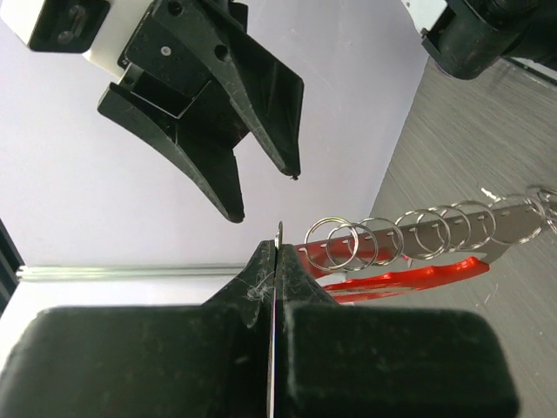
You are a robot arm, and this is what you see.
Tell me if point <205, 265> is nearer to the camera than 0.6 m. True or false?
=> False.
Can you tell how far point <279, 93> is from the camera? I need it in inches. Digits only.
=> 8.7
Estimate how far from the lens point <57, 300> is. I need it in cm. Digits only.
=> 89.5
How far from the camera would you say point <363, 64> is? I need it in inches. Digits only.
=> 26.5
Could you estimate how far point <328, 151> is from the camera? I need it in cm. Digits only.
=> 79.7
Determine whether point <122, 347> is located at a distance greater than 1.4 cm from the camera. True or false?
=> True.
